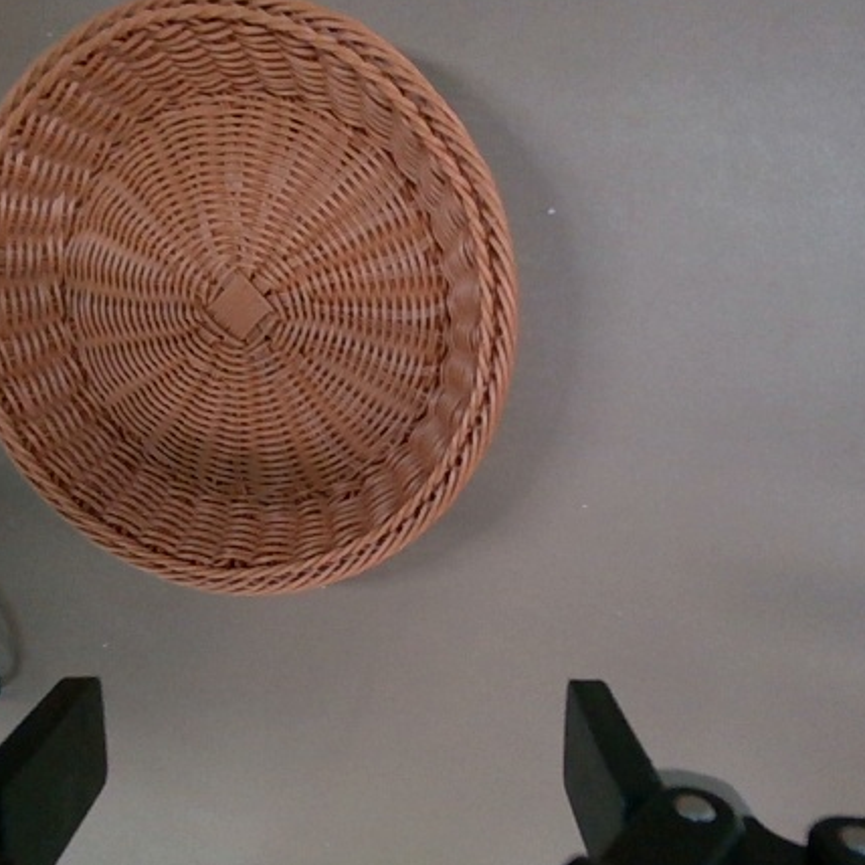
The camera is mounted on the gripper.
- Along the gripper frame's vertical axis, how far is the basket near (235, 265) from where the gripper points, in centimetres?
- up by 9.9cm
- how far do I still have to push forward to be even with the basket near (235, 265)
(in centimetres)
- ~26.8cm
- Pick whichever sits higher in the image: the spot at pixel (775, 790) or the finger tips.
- the finger tips
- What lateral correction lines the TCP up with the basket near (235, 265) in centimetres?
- left by 7.3cm
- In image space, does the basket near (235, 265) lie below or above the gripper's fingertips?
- above
